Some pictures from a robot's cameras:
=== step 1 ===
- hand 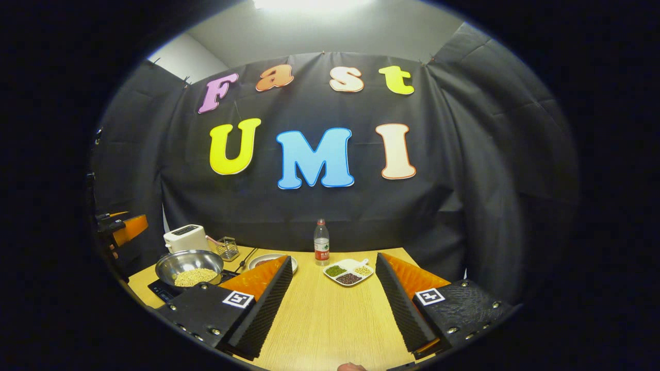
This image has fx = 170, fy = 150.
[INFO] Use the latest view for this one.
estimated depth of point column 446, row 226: 0.641 metres.
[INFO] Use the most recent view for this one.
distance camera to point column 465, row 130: 0.535 metres.
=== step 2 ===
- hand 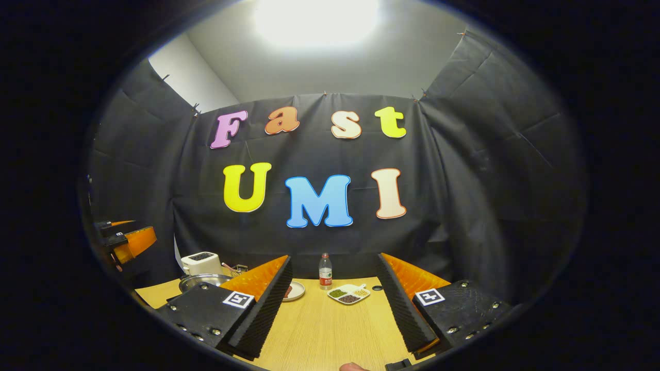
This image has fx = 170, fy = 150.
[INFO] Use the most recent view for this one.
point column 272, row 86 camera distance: 2.089 metres.
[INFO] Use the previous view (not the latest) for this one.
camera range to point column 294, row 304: 0.375 metres.
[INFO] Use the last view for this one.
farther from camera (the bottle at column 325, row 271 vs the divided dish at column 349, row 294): The bottle.
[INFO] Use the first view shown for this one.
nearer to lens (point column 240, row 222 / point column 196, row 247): Point column 196, row 247.
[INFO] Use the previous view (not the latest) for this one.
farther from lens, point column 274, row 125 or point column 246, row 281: Point column 274, row 125.
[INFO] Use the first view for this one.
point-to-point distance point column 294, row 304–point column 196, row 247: 0.524 metres.
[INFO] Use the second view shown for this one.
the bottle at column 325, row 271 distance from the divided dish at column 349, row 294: 0.165 metres.
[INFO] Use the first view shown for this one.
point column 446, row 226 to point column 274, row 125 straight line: 1.014 metres.
